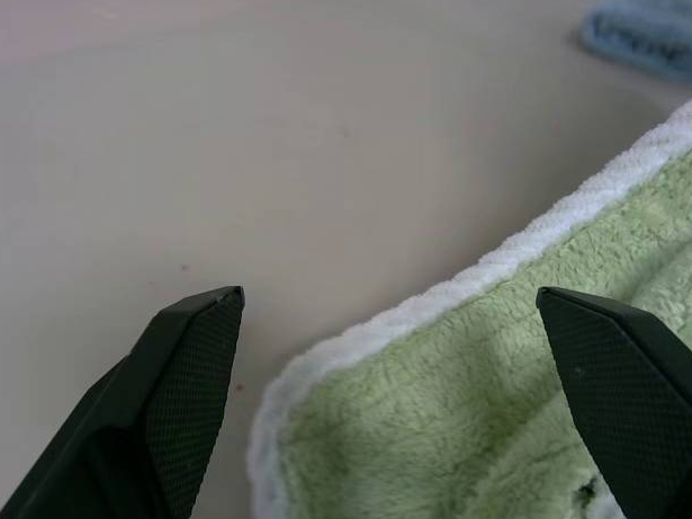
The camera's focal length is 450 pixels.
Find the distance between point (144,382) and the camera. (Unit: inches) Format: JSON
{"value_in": 2.5}
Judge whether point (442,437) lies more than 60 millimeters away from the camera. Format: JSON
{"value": true}
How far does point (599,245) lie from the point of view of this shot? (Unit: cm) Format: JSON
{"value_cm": 12.3}
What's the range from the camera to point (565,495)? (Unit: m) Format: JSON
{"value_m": 0.086}
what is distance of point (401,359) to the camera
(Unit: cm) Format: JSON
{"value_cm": 11.1}
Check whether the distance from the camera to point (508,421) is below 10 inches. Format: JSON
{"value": true}
